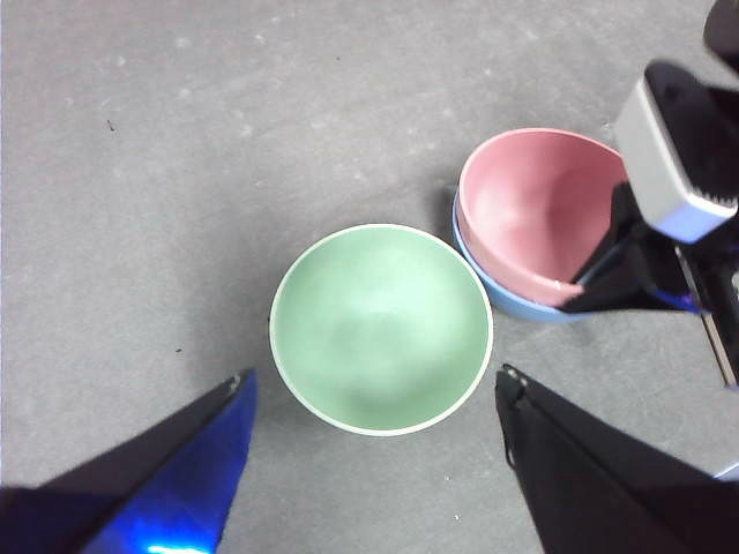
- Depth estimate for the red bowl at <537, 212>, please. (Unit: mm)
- 442 mm
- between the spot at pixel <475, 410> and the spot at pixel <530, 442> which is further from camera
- the spot at pixel <475, 410>
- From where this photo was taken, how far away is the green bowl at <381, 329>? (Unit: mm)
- 424 mm
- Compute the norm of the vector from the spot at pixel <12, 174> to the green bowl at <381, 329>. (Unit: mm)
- 378 mm
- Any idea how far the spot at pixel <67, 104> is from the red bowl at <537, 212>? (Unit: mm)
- 471 mm
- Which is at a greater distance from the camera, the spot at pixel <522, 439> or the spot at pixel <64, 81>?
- the spot at pixel <64, 81>
